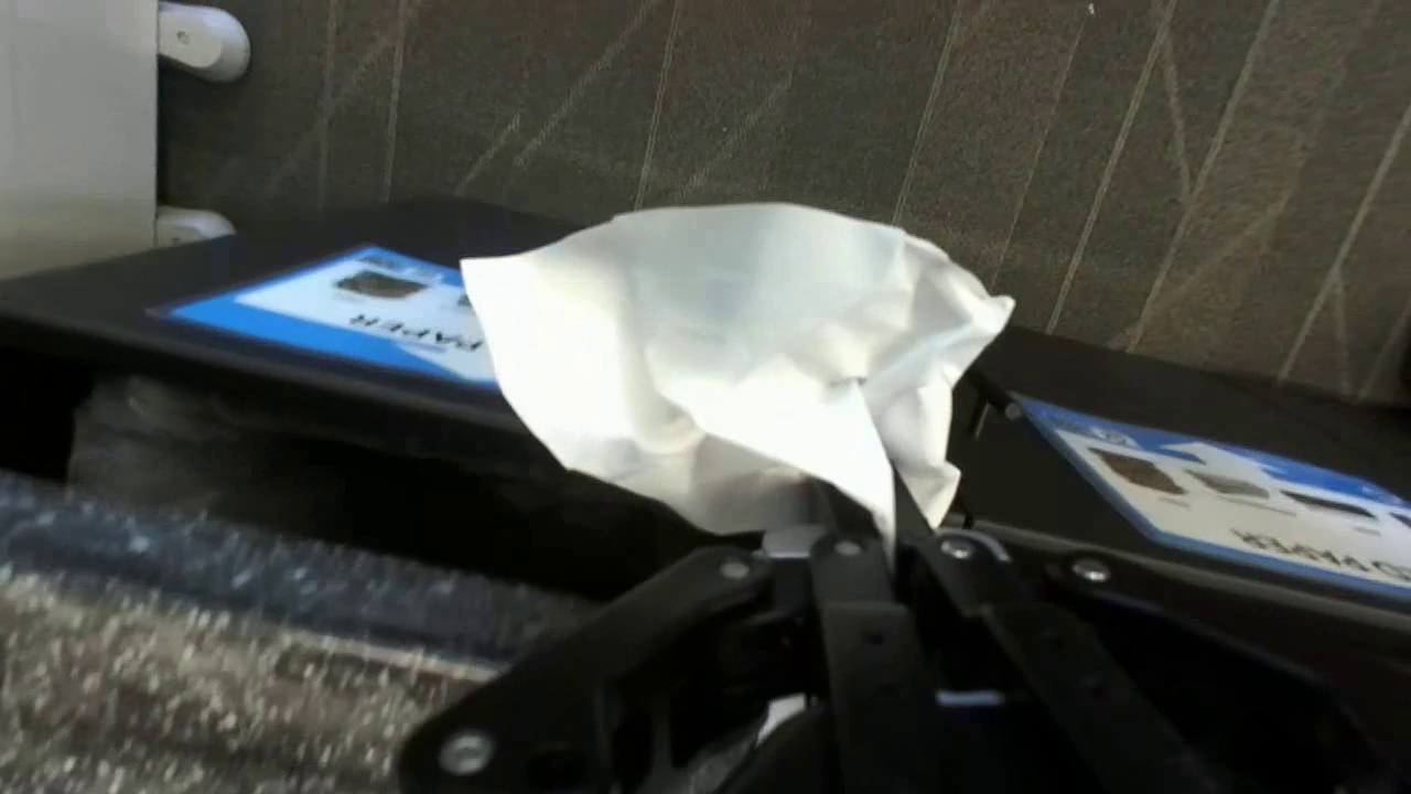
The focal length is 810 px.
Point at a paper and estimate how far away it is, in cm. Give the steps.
Pixel: (718, 342)
Endpoints: (486, 347), (954, 386)
Span in pixels = sqrt((954 - 486)^2 + (386 - 347)^2) = 470 px
Physical span: about 9.0 cm
Distance from the camera = focal length * physical span / span in pixels = 810 * 9.0 / 470 = 15.5 cm
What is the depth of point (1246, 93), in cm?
93.6
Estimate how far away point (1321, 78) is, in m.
0.929
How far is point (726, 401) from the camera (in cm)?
15.1
